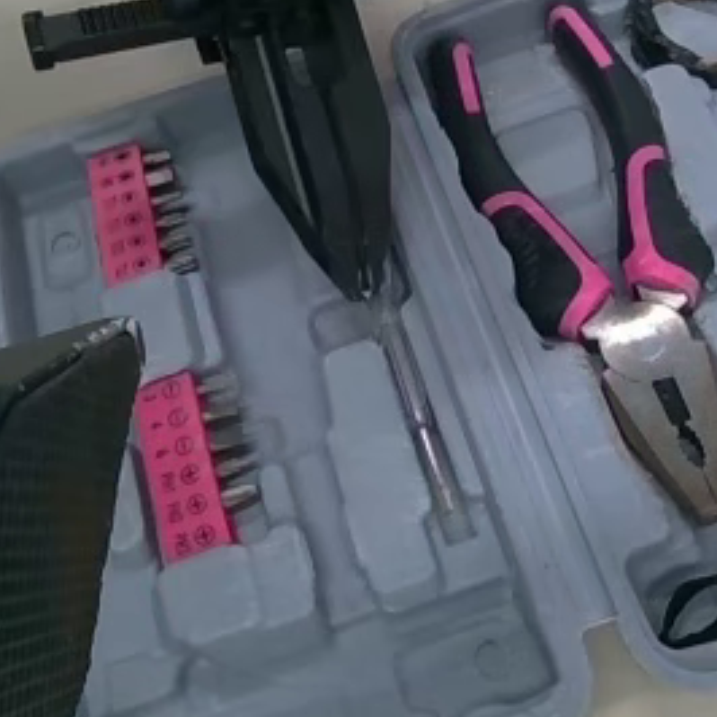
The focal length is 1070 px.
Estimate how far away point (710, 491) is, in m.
0.237
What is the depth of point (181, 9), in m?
0.246
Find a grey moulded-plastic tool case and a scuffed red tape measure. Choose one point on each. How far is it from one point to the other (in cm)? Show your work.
Grey moulded-plastic tool case: pixel (295, 677), depth ≈ 23.3 cm
Scuffed red tape measure: pixel (181, 481), depth ≈ 25.1 cm
Difference in the image plane ≈ 4.8 cm
Depth difference = 25.1 - 23.3 = 1.8 cm
Total distance = √(difference in the image plane² + depth difference²) = √(4.8² + 1.8²) = 5.1 cm
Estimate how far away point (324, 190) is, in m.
0.248
